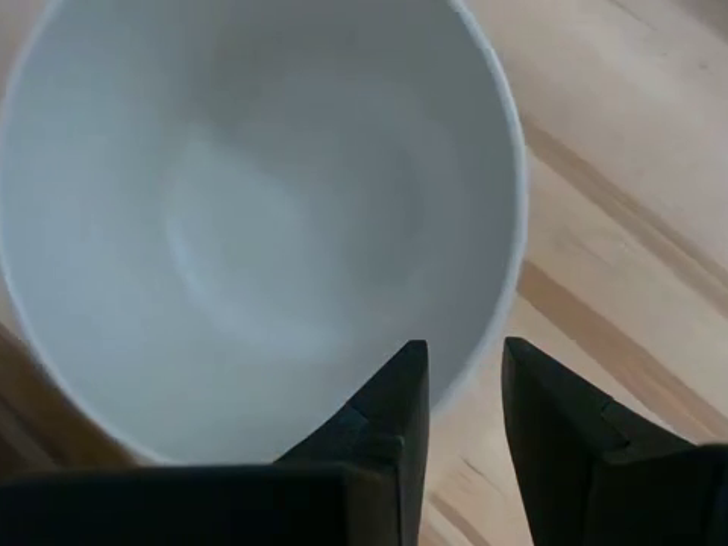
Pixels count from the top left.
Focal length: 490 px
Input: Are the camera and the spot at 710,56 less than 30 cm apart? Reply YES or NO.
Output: YES
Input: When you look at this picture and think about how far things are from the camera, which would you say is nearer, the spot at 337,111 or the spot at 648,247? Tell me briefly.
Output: The spot at 648,247, it seems.
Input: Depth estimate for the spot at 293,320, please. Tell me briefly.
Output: Somewhere near 21.5 cm.
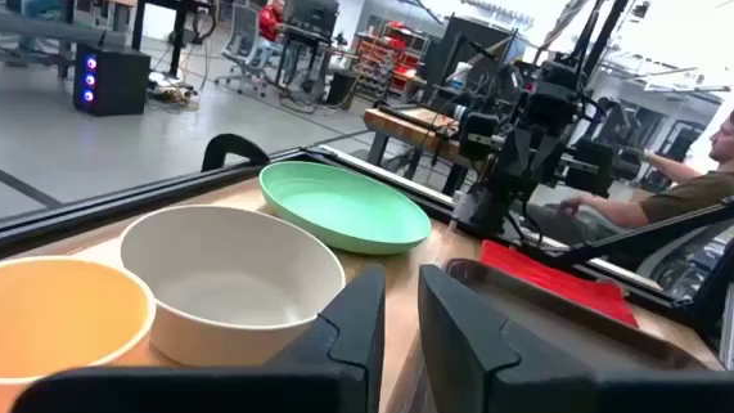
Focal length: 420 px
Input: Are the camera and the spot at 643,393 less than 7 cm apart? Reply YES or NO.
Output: YES
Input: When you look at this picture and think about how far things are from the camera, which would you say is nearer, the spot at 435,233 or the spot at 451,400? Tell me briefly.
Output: The spot at 451,400, it seems.
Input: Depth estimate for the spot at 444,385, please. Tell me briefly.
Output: Somewhere near 8.1 cm.
